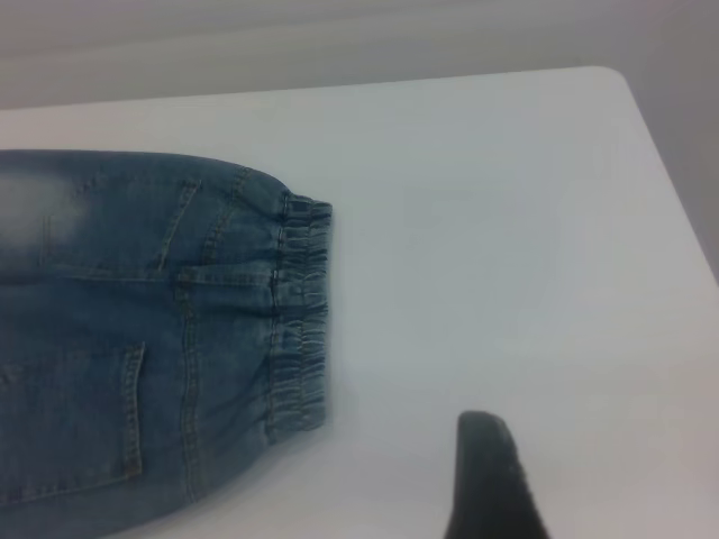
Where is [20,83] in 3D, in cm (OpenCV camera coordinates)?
(-38.3, -22.2, 79.4)

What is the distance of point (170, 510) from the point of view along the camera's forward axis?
434 mm

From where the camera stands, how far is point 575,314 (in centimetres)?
50.4

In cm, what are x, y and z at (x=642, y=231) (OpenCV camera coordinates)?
(22.9, -3.6, 54.7)

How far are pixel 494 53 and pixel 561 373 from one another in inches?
15.75

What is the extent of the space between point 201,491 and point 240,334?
0.387ft

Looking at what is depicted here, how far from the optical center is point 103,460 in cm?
45.7

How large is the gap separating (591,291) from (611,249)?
0.151 ft

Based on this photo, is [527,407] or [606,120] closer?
[527,407]

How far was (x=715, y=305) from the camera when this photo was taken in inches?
19.61

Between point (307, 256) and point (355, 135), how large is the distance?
0.531ft

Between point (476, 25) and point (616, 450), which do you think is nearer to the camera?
point (616, 450)

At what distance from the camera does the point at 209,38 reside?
741mm

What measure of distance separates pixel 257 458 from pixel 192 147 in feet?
1.116

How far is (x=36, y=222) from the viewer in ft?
1.999

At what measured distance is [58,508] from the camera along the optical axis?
1.447ft

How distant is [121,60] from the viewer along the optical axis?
2.514ft

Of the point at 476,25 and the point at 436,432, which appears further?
the point at 476,25

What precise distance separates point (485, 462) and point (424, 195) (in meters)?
0.503

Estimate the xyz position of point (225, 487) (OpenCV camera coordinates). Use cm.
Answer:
(-8.3, 13.8, 44.7)

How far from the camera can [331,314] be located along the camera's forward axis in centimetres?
52.5
